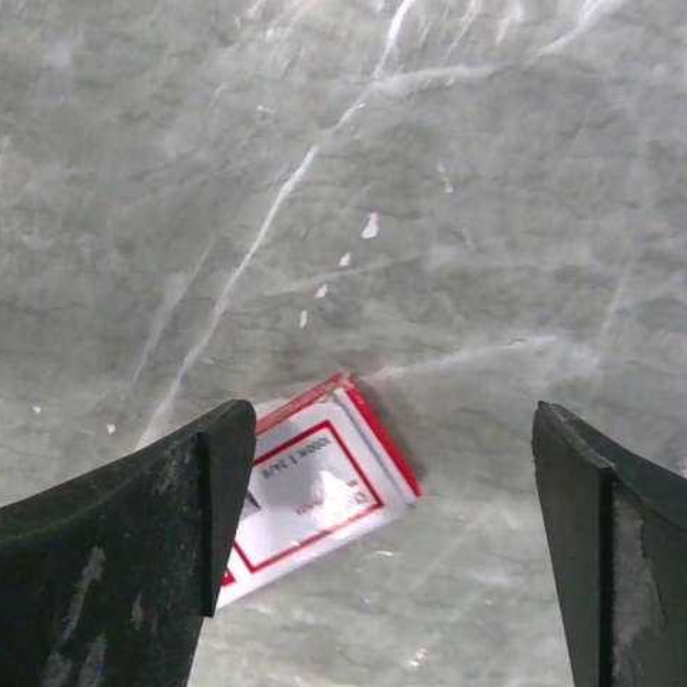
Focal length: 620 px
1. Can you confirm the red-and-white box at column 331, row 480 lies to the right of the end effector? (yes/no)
No
